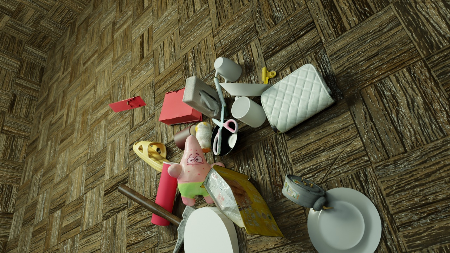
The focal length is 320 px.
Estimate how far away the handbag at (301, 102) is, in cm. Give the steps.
Edges: (266, 115), (324, 80)
Real size ≈ 19.6 cm
Size in the image = √((324 − 266)² + (115 − 80)²) = 68 px
Distance from the camera = focal length × real size / size in the image = 320 × 19.6 / 68 = 92.2 cm
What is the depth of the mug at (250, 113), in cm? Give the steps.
Edges: (233, 103), (265, 120)
Real size ≈ 11.7 cm
Size in the image = √((265 − 233)² + (120 − 103)²) = 36 px
Distance from the camera = focal length × real size / size in the image = 320 × 11.7 / 36 = 104.0 cm
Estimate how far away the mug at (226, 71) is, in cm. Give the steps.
Edges: (215, 69), (242, 69)
Real size ≈ 9.8 cm
Size in the image = 242 − 215 = 27 px
Distance from the camera = focal length × real size / size in the image = 320 × 9.8 / 27 = 116.1 cm
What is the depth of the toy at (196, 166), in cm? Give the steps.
Edges: (190, 135), (212, 203)
Real size ≈ 23.7 cm
Size in the image = √((212 − 190)² + (203 − 135)²) = 71 px
Distance from the camera = focal length × real size / size in the image = 320 × 23.7 / 71 = 106.8 cm
